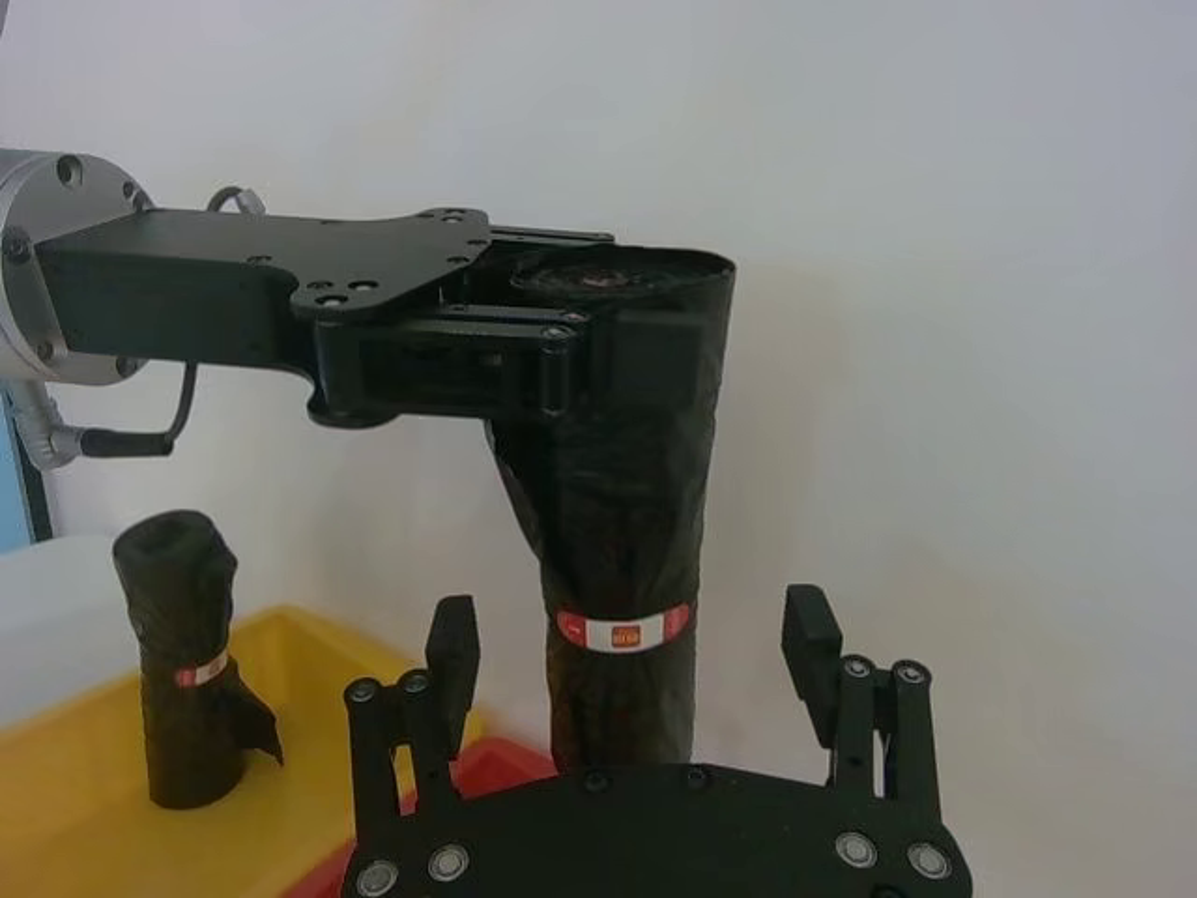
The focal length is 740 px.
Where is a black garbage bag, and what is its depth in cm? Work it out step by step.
Position in the image: (605, 481)
Edge pixels: (512, 500), (702, 517)
Apparent span = √((702 − 512)² + (517 − 500)²) = 191 px
True span ≈ 4.7 cm
Distance = focal length × true span / apparent span = 740 × 4.7 / 191 = 18.2 cm
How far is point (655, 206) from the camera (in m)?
0.264
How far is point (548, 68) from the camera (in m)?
0.274
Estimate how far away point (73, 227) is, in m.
0.168
